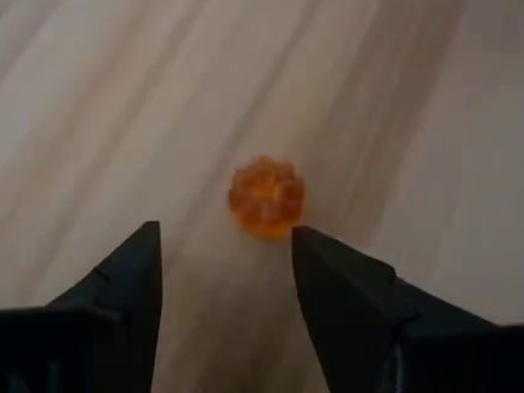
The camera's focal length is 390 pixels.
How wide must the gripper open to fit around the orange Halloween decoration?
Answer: 0.023 metres.
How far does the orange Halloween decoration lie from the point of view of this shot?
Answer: 0.122 metres.
